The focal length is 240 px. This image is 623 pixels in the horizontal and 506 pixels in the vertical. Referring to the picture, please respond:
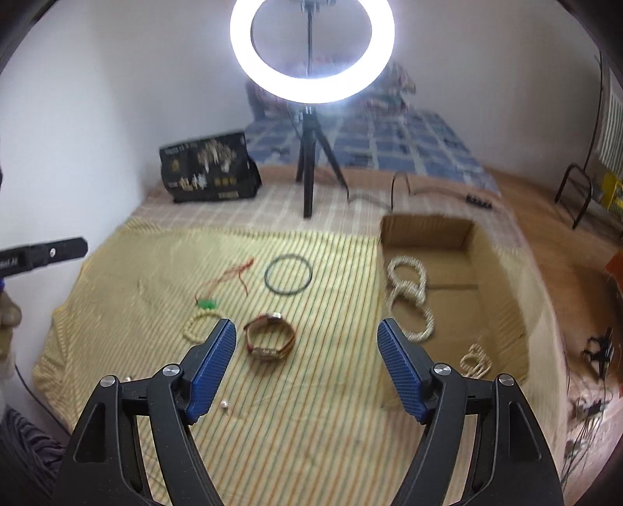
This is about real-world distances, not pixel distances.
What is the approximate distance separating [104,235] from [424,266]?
70.7 cm

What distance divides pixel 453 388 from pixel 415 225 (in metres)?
0.313

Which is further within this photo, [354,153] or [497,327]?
[354,153]

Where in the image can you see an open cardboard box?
(502, 288)

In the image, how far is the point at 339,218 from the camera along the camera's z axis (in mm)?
431

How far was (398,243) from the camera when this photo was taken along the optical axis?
357mm

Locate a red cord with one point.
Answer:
[245,266]

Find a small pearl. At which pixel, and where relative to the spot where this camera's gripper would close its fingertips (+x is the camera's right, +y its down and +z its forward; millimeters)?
[224,405], offset (-94, 129, 94)

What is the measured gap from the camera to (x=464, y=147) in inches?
29.43

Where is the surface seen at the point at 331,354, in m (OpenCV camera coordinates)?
(0.028, 0.111, 0.263)

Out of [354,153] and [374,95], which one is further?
[374,95]

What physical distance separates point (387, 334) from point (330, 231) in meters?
0.316

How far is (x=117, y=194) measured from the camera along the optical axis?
46.6cm

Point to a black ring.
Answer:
[288, 276]

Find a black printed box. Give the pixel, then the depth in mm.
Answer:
(208, 167), 466 mm

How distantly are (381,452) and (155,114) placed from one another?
0.886m

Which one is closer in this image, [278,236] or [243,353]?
[243,353]

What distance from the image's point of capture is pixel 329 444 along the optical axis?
7.55 inches

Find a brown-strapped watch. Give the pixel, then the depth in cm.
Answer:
(270, 337), 28.4 cm

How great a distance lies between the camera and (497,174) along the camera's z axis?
1221 mm

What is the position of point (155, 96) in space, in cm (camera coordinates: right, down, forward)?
(-44.9, -48.4, 48.3)

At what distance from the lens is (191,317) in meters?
0.308

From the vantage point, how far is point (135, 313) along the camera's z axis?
315mm
